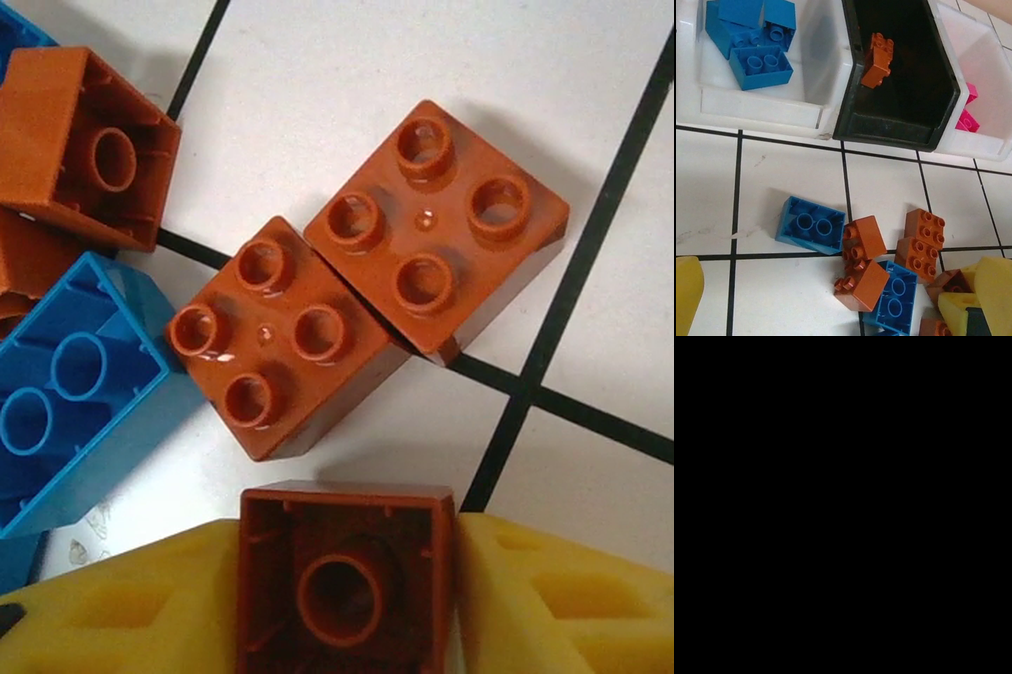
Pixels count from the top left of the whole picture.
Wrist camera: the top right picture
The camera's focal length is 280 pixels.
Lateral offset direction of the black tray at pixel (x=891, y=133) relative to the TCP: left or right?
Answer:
Right, that's it.
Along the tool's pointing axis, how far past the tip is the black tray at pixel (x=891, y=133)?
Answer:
Around 18.4 centimeters to go.
